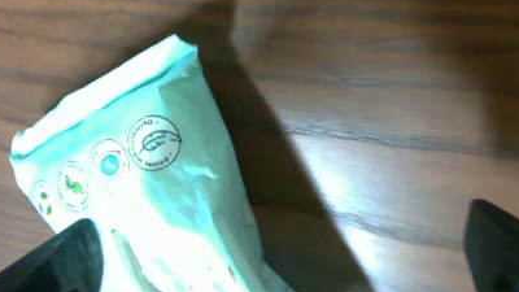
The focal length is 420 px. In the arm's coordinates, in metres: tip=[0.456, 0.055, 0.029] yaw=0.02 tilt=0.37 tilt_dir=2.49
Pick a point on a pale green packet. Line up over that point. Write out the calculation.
Pale green packet: pixel (123, 162)
Going straight down, the gripper lands at: (308, 179)
Error right in the picture ≈ -0.043 m
Error up in the picture ≈ 0.013 m
Picture right, in the arm's axes = (cos(yaw), sin(yaw)) = (cos(0.02), sin(0.02)) = (1.000, 0.020)
Picture up, in the arm's axes = (-sin(yaw), cos(yaw)) = (-0.020, 1.000)
Move = error right × picture right + error up × picture up = -0.043 × (1.000, 0.020) + 0.013 × (-0.020, 1.000) = (-0.043, 0.012) m
Goal = tip + move = (0.456, 0.055) + (-0.043, 0.012) = (0.413, 0.067) m
Length of the move = √((-0.043)² + 0.012²) = 0.045 m
Lined up to begin with (within 0.02 m)? 0.045 ≥ 0.02, so no
